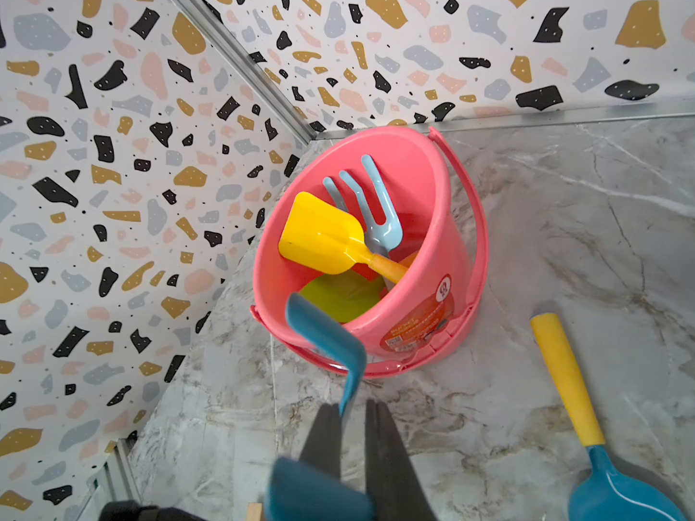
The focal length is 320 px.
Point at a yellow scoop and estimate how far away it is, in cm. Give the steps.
Pixel: (321, 241)
Opposite edges: (335, 274), (356, 219)
Size in the image = √((356 − 335)² + (274 − 219)²) = 59 px
Actual size ≈ 6.1 cm
Depth = focal length × actual size ÷ size in the image = 320 × 6.1 ÷ 59 = 33.1 cm
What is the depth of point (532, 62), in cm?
41.4
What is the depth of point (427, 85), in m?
0.53
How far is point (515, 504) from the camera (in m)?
0.27
